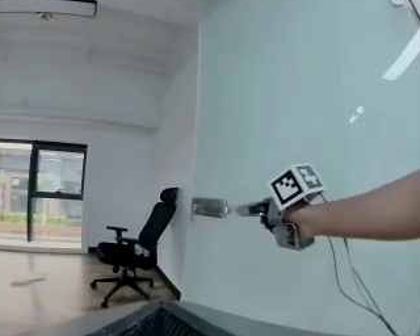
Q: Need the camera-distance difference: the point at (x=101, y=58) minus the point at (x=176, y=221). Round it.
A: ~0.7 m
Q: How far into the scene is the point at (x=63, y=59), counting from the camera? Round it.
A: ~2.5 m
Q: What's the depth of the point at (x=169, y=164) in this frame? Round it.
A: ~2.4 m
Q: distance camera the point at (x=56, y=309)
Round it.
A: ~1.1 m
Q: Say which is nearer to the lens: the point at (x=77, y=288) or the point at (x=3, y=221).
A: The point at (x=77, y=288)
Q: The point at (x=63, y=59) is how far from the point at (x=176, y=221)? Round it.
A: ~3.1 m
